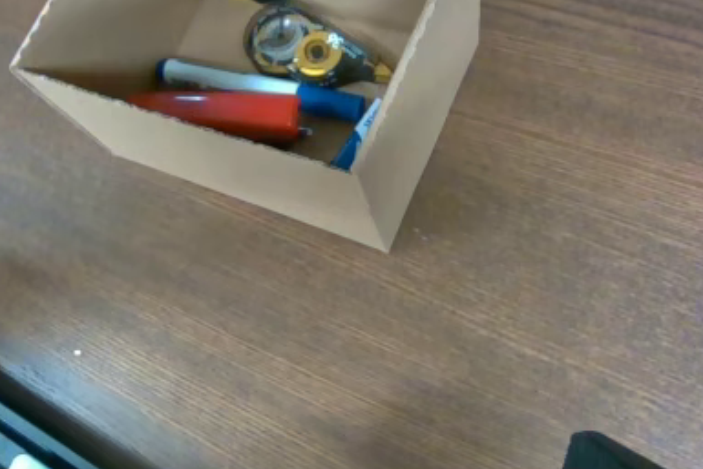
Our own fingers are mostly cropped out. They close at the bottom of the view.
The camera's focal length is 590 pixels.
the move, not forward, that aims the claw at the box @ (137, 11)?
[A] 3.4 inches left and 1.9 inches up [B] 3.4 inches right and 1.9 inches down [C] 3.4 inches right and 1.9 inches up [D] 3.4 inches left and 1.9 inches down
A
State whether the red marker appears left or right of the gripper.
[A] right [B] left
B
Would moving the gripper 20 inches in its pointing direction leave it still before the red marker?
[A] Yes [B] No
B
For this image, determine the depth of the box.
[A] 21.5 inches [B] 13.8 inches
B
